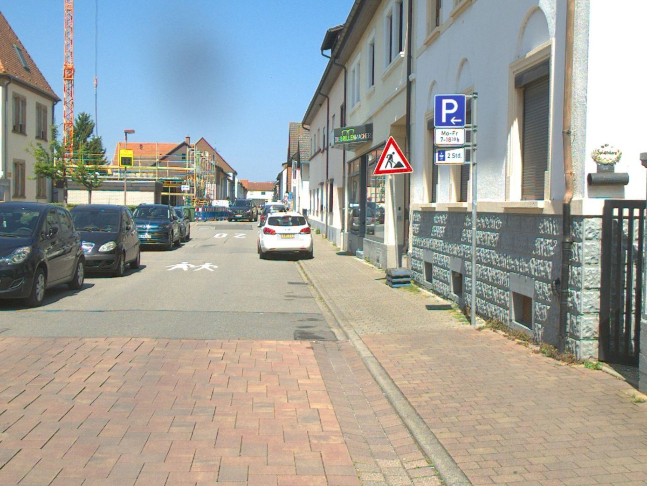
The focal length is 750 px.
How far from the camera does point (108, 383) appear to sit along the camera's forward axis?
7009 millimetres

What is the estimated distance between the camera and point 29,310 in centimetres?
1183

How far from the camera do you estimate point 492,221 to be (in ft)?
34.3

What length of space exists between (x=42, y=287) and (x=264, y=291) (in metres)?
4.45

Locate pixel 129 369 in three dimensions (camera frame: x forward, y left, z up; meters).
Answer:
(7.61, 1.94, -1.20)

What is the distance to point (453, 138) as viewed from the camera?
1029 cm

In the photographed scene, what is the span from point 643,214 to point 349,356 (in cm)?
353

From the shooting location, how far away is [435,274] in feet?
45.3

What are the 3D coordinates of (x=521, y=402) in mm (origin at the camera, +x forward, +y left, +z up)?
(6198, -1626, -1250)

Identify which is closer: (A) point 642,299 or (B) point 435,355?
(A) point 642,299

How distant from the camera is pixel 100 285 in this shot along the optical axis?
51.4 feet

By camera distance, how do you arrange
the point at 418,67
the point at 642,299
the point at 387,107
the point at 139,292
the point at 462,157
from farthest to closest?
the point at 387,107 → the point at 418,67 → the point at 139,292 → the point at 462,157 → the point at 642,299

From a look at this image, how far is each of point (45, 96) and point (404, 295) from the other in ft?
126

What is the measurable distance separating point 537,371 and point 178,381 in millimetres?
3412

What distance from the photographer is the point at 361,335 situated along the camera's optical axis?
32.5 feet

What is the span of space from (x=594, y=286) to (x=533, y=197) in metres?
2.12

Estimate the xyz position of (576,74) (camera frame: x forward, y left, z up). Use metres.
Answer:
(7.65, -2.59, 1.64)

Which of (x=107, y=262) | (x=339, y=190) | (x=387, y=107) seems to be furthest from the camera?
(x=339, y=190)

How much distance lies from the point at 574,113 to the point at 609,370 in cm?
246

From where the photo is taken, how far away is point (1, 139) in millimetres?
39372

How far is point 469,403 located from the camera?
20.5 ft

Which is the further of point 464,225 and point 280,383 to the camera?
point 464,225

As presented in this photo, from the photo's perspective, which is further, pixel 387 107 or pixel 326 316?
pixel 387 107
